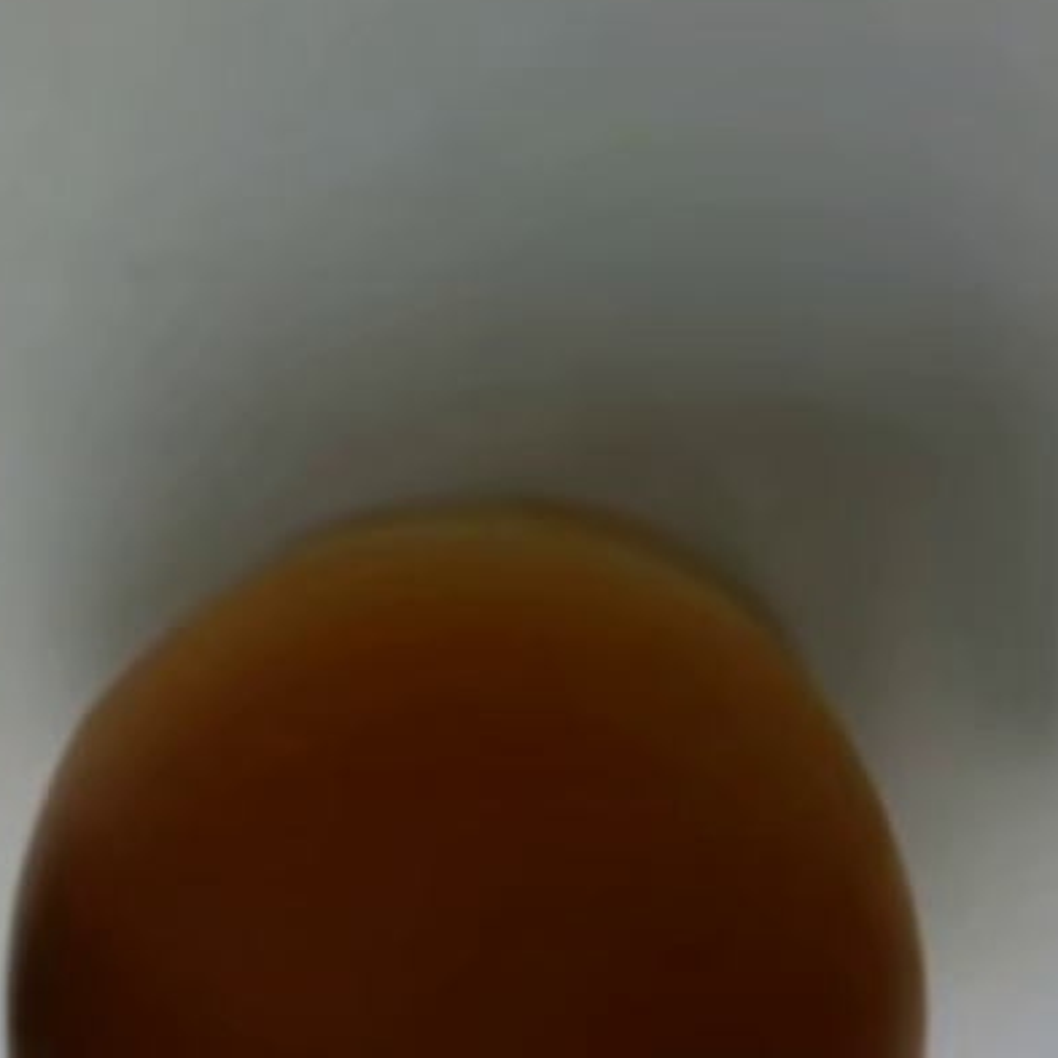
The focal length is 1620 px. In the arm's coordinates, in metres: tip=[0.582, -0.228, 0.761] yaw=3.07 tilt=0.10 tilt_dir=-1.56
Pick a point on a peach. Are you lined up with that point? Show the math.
Peach: at (467, 806)
Where the gripper would land: (537, 841)
Error right in the image ~ -0.005 m
Error up in the image ~ 0.007 m
Image right, in the arm's axes = (cos(yaw), sin(yaw)) = (cos(3.07), sin(3.07)) = (-0.997, 0.072)
Image up, in the arm's axes = (-sin(yaw), cos(yaw)) = (-0.072, -0.997)
Move = error right * image right + error up * image up = -0.005 * (-0.997, 0.072) + 0.007 * (-0.072, -0.997) = (0.004, -0.007) m
Goal = tip + move = (0.582, -0.228) + (0.004, -0.007) = (0.586, -0.235) m
Length of the move = sqrt(0.004**2 + (-0.007)**2) = 0.008 m
Lined up (within 0.02 m)? 0.008 < 0.02, so yes
